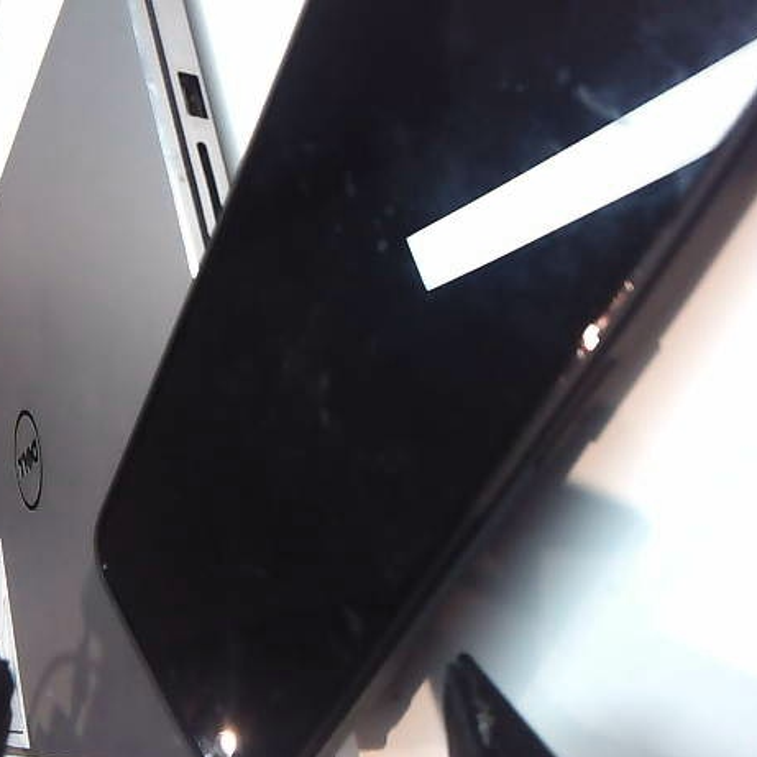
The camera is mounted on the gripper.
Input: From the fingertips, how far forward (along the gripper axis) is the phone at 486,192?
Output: approximately 4.3 centimeters
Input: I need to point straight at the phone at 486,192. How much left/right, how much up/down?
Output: 3.4 centimeters right; 5.0 centimeters up
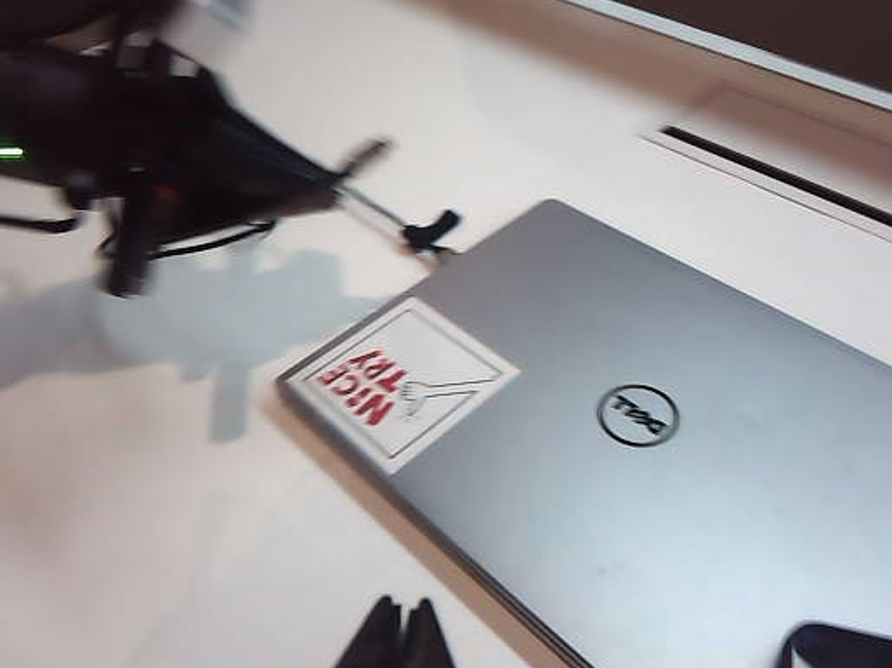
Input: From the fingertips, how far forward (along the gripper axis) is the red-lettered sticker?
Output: approximately 28.6 centimeters
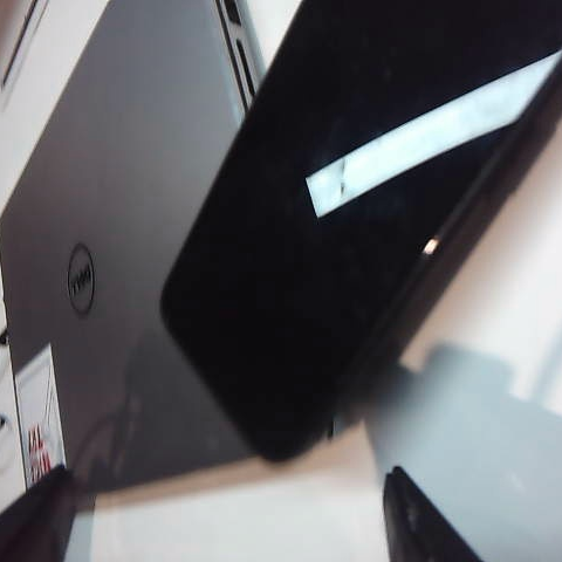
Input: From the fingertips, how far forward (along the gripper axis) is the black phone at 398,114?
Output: approximately 8.0 centimeters
